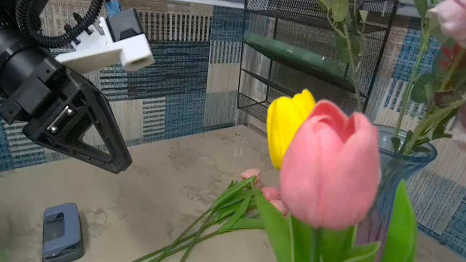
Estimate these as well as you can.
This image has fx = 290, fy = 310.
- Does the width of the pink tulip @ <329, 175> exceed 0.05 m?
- No.
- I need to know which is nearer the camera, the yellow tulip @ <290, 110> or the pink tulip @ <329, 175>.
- The pink tulip.
